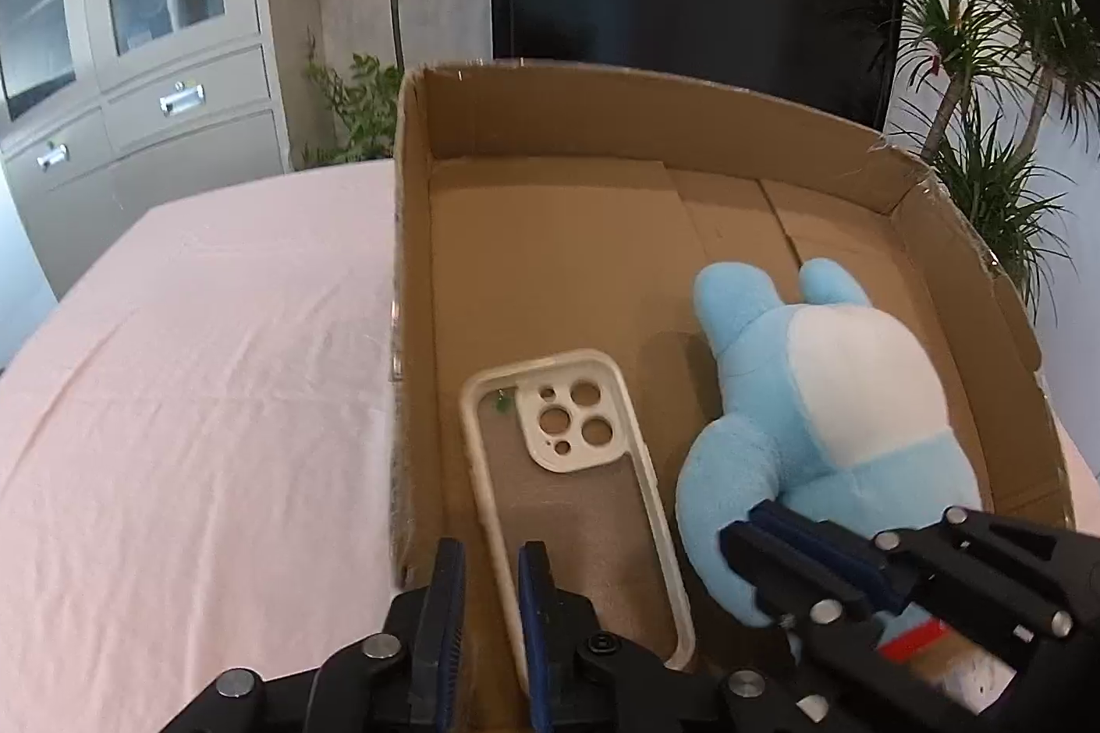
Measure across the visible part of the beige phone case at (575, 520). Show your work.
Actual size ≈ 7.1 cm
Edges: (488, 542), (659, 501)
Size in the image = sqrt((659 - 488)^2 + (542 - 501)^2) = 176 px
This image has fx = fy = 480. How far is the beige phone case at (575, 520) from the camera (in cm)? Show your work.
Depth = focal length * actual size / size in the image = 480 * 7.1 / 176 = 19.4 cm
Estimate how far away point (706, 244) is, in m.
0.256
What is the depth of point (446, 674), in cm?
7.3
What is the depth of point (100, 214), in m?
0.751
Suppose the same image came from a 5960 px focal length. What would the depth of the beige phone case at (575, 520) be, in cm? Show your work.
Depth = focal length * actual size / size in the image = 5960 * 7.1 / 176 = 240.4 cm
